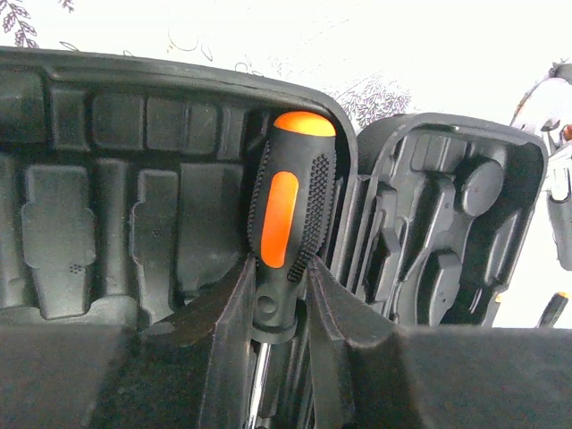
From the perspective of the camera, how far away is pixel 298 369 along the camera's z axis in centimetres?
17.7

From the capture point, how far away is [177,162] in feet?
0.395

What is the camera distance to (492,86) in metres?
0.206

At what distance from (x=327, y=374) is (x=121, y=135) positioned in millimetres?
93

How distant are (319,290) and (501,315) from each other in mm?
303

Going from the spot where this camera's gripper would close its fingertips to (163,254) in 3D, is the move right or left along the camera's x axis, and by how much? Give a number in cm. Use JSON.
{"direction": "left", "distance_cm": 4.0}

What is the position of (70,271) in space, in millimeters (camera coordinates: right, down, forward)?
(-69, 16, 108)

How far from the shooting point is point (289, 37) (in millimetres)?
140

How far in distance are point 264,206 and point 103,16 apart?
0.081m

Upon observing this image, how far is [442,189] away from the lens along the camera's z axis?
183 mm

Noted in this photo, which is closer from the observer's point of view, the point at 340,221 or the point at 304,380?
the point at 340,221

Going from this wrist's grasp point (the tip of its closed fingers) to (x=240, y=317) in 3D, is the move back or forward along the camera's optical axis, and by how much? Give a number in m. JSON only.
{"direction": "back", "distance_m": 0.052}

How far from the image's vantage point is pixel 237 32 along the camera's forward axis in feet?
0.426

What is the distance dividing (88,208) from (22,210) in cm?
1.7

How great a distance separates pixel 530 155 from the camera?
193mm

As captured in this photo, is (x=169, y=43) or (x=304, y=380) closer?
(x=169, y=43)

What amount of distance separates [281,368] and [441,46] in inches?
7.26

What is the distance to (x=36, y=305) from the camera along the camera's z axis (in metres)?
0.108

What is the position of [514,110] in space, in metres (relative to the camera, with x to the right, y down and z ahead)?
(0.148, -0.071, 0.224)

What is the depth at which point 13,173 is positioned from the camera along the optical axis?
9.9 centimetres

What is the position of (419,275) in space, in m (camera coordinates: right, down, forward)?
(0.082, 0.035, 0.215)

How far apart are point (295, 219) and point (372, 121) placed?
0.246 ft

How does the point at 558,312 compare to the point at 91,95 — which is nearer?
the point at 91,95

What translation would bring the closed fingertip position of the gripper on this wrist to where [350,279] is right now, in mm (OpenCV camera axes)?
(34, 10, 19)

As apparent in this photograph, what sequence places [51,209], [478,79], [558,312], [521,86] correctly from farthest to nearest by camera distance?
1. [558,312]
2. [521,86]
3. [478,79]
4. [51,209]

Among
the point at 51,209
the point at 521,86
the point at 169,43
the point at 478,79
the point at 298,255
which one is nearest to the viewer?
the point at 51,209

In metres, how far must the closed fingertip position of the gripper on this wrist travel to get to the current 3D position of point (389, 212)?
0.064
